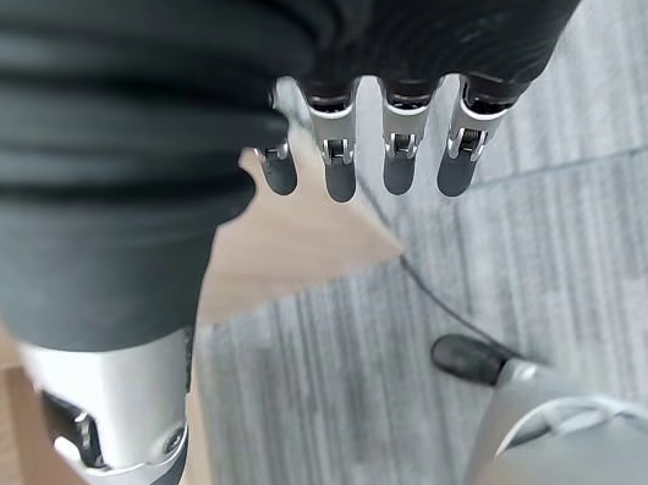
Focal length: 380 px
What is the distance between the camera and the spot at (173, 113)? The spot at (173, 113) is at a depth of 54 millimetres.
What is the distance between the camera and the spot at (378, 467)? The spot at (378, 467) is at a depth of 625 millimetres.
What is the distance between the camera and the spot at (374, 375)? The spot at (374, 375) is at a depth of 634 millimetres.
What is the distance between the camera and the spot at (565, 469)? The spot at (565, 469) is at a depth of 249 millimetres.
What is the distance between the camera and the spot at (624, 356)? The spot at (624, 356) is at a depth of 561 millimetres.
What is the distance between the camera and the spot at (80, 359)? The spot at (80, 359) is at a depth of 64 millimetres.
